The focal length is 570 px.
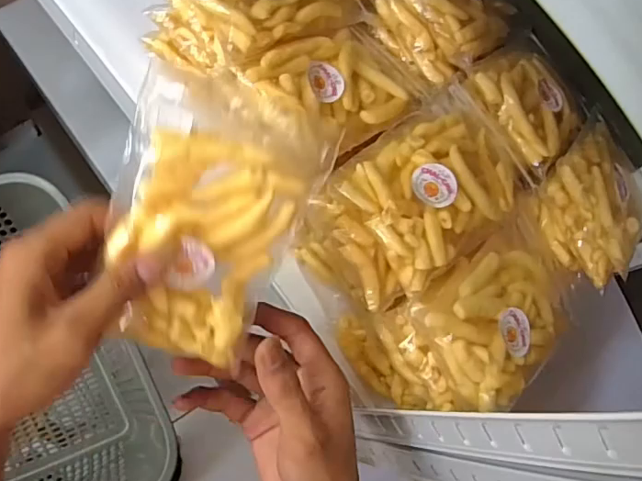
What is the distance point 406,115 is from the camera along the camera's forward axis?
0.38 metres

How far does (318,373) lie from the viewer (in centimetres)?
32.9

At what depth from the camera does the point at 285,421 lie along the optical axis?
0.29 m

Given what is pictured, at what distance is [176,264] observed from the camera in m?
0.27

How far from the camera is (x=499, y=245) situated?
376mm

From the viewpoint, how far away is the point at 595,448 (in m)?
0.21

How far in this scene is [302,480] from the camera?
0.30 metres

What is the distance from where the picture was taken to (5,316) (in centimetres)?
22.8

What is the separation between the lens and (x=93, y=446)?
0.85 m
